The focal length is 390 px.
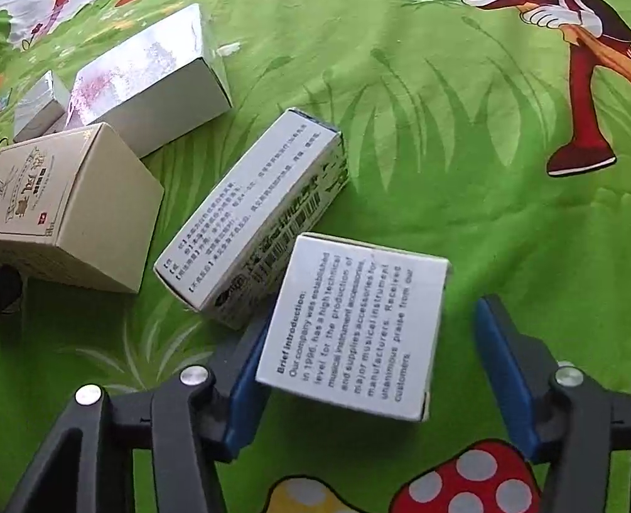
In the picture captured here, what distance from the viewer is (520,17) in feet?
0.550

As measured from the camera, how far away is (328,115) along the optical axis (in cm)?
16.6

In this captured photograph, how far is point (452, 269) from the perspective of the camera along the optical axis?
0.425ft

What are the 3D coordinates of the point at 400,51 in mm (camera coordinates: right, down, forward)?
(41, -104, 173)

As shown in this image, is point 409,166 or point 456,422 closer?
point 456,422

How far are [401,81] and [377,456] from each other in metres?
0.158

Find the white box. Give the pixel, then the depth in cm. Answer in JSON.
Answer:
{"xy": [355, 326], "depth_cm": 9.2}

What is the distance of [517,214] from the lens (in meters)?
0.129

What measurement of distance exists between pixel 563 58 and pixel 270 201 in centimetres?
16.6

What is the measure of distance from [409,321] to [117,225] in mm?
114

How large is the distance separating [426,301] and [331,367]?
0.092ft

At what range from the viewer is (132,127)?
0.164 m

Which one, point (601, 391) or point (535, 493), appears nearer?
point (601, 391)

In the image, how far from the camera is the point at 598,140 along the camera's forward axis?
13.0 cm

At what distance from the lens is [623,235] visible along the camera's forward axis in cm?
11.5

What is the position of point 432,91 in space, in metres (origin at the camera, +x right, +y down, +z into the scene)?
(0.053, -0.075, 0.159)

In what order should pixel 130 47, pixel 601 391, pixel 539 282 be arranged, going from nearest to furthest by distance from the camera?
1. pixel 601 391
2. pixel 539 282
3. pixel 130 47

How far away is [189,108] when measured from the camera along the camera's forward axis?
0.548 feet
